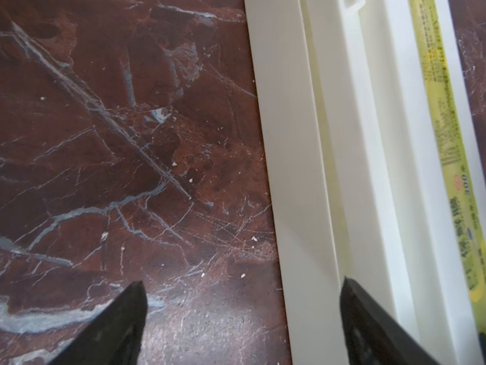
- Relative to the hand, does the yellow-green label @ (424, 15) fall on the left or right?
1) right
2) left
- 1
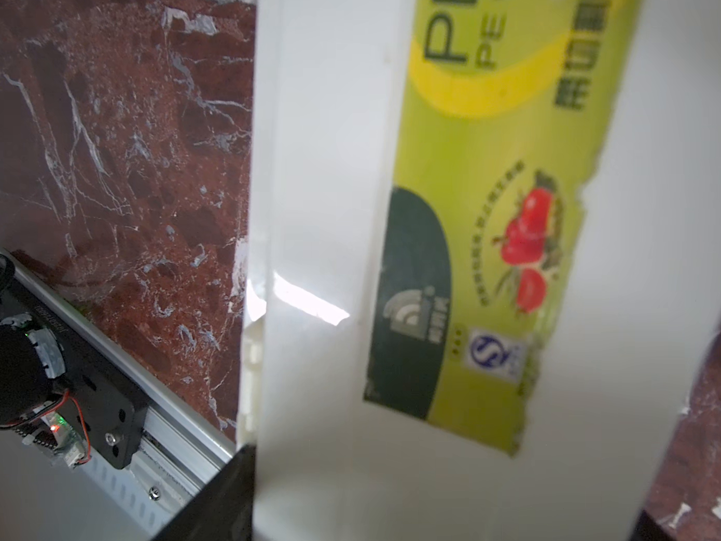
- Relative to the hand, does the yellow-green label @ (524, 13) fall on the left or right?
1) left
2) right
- 2
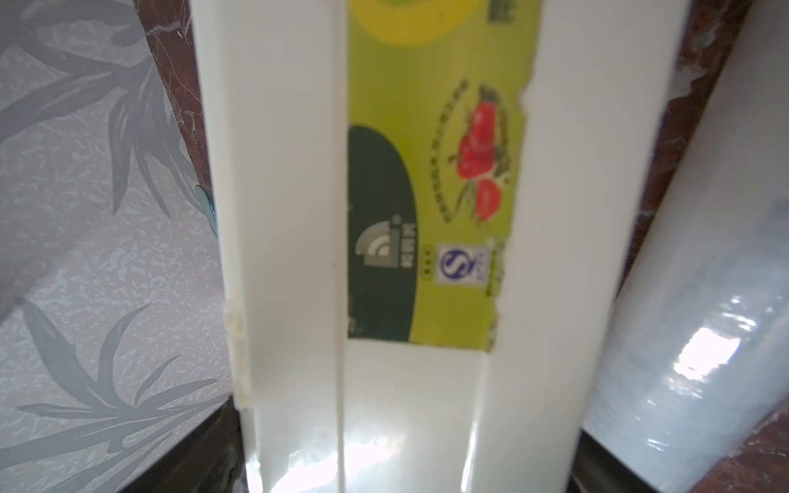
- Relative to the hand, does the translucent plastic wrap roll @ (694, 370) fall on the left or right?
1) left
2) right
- 2
